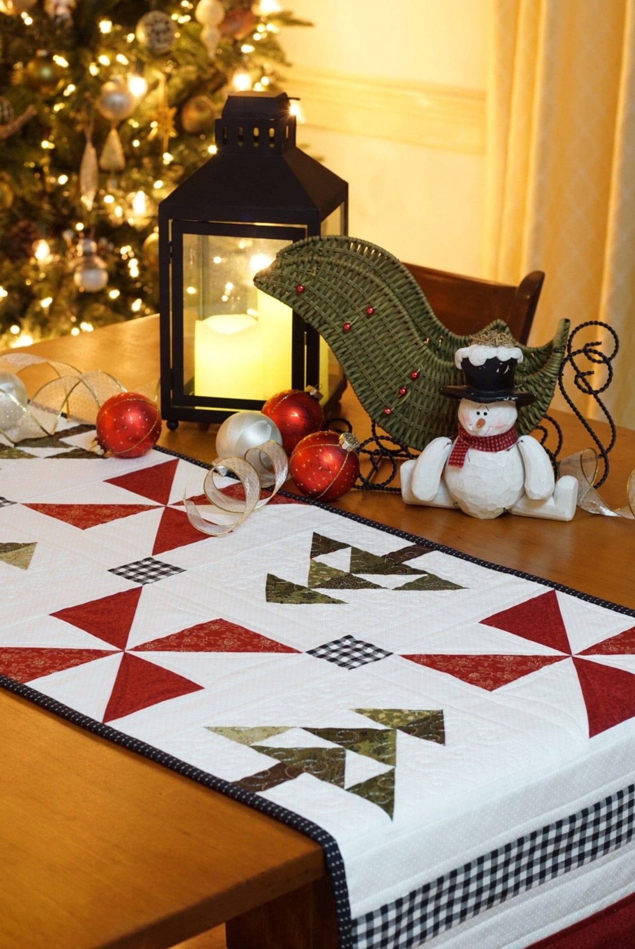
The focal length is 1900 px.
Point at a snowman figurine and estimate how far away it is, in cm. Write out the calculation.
Pixel: (489, 448)
Edges: (475, 340), (496, 516)
Apparent size = sqrt((496 - 475)**2 + (516 - 340)**2) = 177 px
True size ~ 16.3 cm
Distance = focal length * true size / apparent size = 1900 * 16.3 / 177 = 175.0 cm
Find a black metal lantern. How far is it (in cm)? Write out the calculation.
Pixel: (227, 257)
Edges: (218, 419), (267, 92)
Apparent size = sqrt((267 - 218)**2 + (419 - 92)**2) = 331 px
True size ~ 33.7 cm
Distance = focal length * true size / apparent size = 1900 * 33.7 / 331 = 193.4 cm
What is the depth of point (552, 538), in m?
1.742
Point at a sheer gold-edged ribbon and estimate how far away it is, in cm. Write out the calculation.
Pixel: (251, 486)
Edges: (196, 528), (282, 450)
Apparent size = sqrt((282 - 196)**2 + (528 - 450)**2) = 116 px
True size ~ 10.9 cm
Distance = focal length * true size / apparent size = 1900 * 10.9 / 116 = 178.5 cm
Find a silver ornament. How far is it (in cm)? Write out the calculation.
Pixel: (88, 175)
Edges: (87, 210), (89, 135)
Apparent size = sqrt((89 - 87)**2 + (210 - 135)**2) = 75 px
True size ~ 13.4 cm
Distance = focal length * true size / apparent size = 1900 * 13.4 / 75 = 339.5 cm
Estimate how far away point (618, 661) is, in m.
1.512
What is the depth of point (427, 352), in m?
1.827
